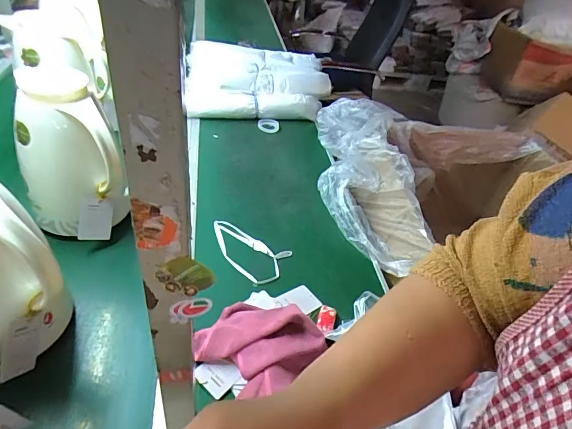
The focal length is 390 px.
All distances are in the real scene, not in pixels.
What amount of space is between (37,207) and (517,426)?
0.69 metres

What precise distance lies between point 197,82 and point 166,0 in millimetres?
1036

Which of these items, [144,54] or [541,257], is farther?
[541,257]

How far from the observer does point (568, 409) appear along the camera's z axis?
0.677 ft

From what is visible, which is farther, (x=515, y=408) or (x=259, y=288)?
(x=259, y=288)

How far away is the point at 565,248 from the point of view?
0.24m

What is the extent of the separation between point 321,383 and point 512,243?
16.7 centimetres

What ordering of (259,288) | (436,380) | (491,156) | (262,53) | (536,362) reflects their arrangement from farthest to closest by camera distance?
(262,53) → (491,156) → (259,288) → (436,380) → (536,362)

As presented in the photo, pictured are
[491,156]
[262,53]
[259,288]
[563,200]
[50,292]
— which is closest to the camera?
[563,200]

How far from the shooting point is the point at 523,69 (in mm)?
2437

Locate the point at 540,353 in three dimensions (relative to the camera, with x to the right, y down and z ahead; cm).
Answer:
(15.0, 8.2, 22.9)

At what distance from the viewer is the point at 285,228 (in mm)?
763

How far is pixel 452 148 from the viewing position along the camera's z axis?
1047mm

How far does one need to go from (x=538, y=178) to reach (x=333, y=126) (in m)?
0.73

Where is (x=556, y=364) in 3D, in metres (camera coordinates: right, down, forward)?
(0.153, 0.085, 0.221)

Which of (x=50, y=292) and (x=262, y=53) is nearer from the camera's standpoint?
(x=50, y=292)

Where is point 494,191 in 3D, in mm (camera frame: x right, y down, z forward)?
(614, -68, 1147)

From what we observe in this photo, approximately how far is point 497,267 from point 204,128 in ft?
2.86

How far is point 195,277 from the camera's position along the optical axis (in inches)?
10.26

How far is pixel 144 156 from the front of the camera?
0.20m

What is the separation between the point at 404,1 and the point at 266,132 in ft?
5.08

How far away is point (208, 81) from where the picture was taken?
1.11m

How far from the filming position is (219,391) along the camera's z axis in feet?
1.66
